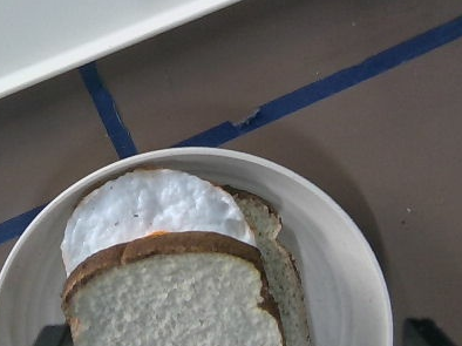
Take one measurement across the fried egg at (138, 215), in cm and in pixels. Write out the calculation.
Physical size ≈ 8.1 cm
Endpoints: (66, 227), (235, 201)
Size in pixels = √((235 − 66)² + (227 − 201)²) = 171 px
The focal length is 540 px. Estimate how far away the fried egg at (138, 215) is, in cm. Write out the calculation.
Distance = focal length × physical size ÷ size in pixels = 540 × 8.1 ÷ 171 = 25.6 cm
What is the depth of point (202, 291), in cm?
23.6
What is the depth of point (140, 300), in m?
0.236
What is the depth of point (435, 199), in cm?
28.6
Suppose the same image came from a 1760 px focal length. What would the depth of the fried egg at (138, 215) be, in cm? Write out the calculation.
Distance = focal length × physical size ÷ size in pixels = 1760 × 8.1 ÷ 171 = 83.4 cm
